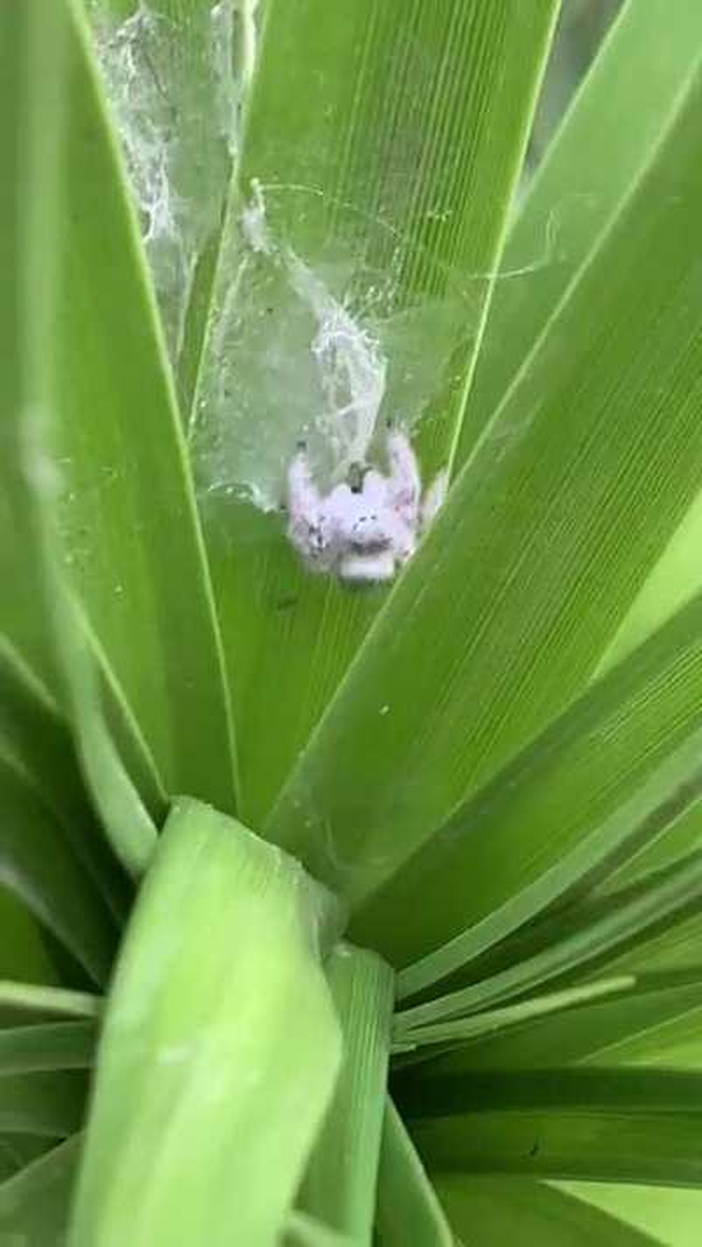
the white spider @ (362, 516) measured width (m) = 0.017
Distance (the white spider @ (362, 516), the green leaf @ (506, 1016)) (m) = 0.076
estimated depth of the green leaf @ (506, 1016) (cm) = 23.4
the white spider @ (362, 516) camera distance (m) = 0.293
